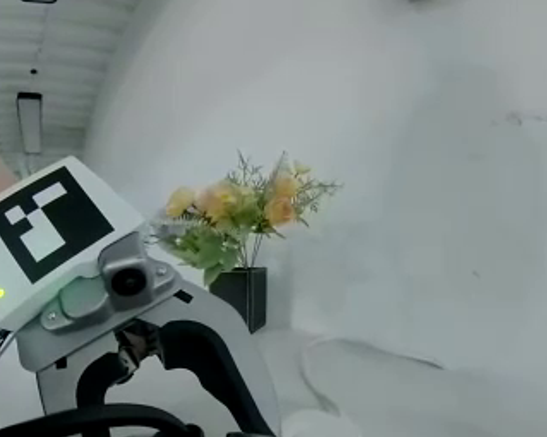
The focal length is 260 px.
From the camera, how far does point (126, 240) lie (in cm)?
12.0

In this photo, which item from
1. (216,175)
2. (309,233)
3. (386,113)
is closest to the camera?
(386,113)

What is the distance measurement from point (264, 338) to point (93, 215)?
0.41 meters

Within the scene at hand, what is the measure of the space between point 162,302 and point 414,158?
0.40 metres

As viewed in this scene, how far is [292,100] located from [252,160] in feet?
0.51

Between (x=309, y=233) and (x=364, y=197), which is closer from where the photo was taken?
(x=364, y=197)

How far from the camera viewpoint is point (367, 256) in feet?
1.40

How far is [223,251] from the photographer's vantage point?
403 mm

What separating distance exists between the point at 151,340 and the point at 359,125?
45.0 cm

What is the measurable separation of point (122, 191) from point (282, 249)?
1.19 metres

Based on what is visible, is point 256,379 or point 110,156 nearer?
point 256,379

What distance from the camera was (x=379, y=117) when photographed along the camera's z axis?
0.43 metres

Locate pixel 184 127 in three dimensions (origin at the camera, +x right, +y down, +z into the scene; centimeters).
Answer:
(-28.3, -31.9, 86.5)

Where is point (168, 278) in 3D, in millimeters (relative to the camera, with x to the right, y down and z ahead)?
(-59, 33, 138)

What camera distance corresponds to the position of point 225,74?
2.355 feet

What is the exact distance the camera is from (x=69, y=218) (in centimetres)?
10.7

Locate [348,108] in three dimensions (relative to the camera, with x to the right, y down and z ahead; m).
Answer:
(0.132, -0.190, 0.470)

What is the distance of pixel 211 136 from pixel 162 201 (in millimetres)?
367

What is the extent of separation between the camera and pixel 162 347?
13.7 centimetres

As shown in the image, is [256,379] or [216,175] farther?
[216,175]

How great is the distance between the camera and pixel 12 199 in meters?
0.10

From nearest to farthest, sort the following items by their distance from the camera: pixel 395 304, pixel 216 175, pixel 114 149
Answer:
pixel 395 304
pixel 216 175
pixel 114 149

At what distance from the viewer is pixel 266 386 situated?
0.13 metres
